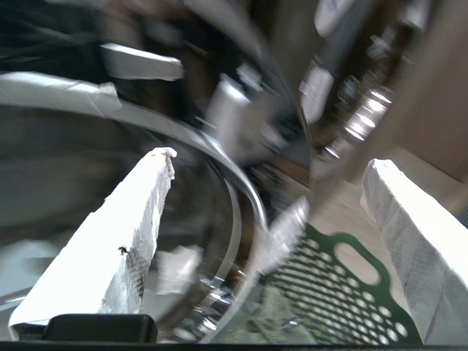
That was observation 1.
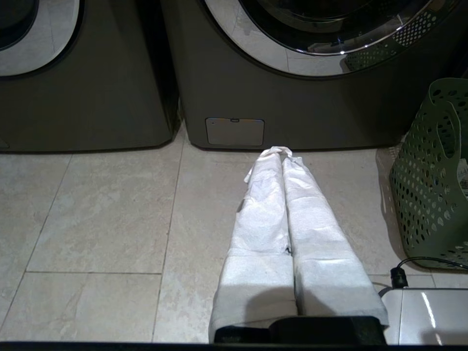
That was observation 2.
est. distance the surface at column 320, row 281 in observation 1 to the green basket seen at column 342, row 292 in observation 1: 2.2 inches.
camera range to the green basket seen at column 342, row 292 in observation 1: 27.7 inches.
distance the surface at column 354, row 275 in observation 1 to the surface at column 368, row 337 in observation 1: 5.8 inches.
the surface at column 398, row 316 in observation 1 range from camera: 23.7 inches.
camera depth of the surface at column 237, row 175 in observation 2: 36.3 inches.
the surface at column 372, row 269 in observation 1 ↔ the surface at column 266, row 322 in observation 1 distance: 11.6 inches.
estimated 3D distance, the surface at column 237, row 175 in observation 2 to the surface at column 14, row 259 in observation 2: 23.6 inches.
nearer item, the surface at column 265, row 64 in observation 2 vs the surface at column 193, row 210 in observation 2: The surface at column 265, row 64 in observation 2.
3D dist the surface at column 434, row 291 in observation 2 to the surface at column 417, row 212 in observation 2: 9.9 inches.
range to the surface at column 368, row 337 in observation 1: 26.4 inches.
